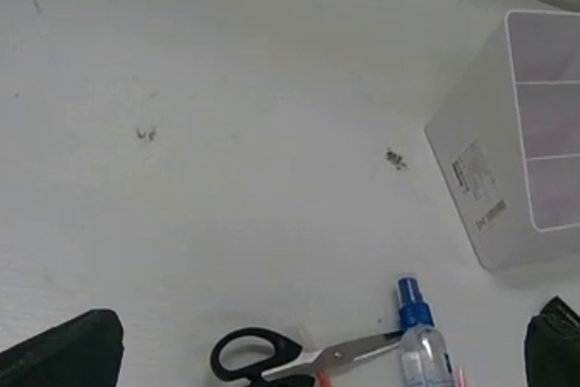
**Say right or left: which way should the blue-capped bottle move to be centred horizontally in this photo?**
left

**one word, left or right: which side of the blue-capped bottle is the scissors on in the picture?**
left

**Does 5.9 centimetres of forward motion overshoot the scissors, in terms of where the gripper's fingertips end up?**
nope

